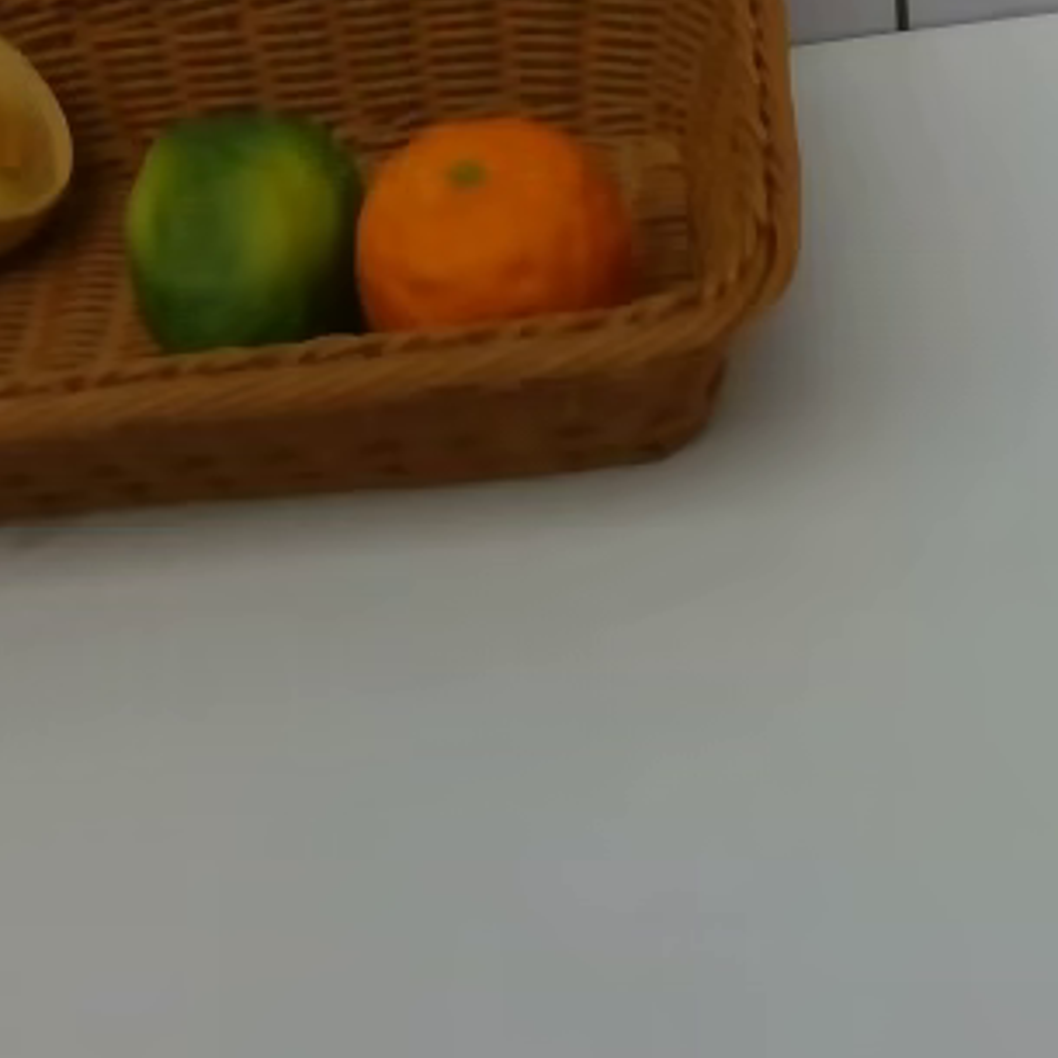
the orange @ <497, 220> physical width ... 6.9 cm
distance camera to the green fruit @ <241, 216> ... 54.0 cm
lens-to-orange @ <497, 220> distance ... 52.5 cm
